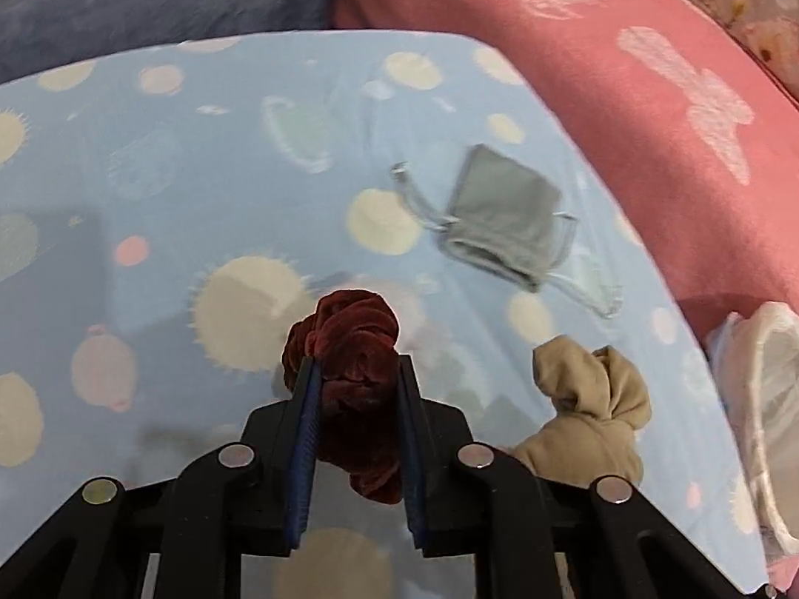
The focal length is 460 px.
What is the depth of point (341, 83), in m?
0.331
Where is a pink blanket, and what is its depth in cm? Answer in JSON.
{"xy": [738, 195], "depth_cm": 34.0}
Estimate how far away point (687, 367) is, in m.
0.266
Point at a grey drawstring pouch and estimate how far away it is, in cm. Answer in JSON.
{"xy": [503, 226], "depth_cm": 27.2}
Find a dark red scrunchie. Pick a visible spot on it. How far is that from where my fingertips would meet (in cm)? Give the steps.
Where the fingertips would meet: pixel (354, 368), depth ≈ 13.1 cm
Dark red scrunchie: pixel (352, 332), depth ≈ 11.6 cm
Forward = object depth − fingertip depth = 11.6 − 13.1 = -1.5 cm
Right of the fingertips ≈ -0.1 cm
Down from the fingertips ≈ -1.3 cm
Total distance = √(forward² + right² + down²) = √((-1.5)² + (-0.1)² + (-1.3)²) = 2.0 cm
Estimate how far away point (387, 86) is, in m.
0.341
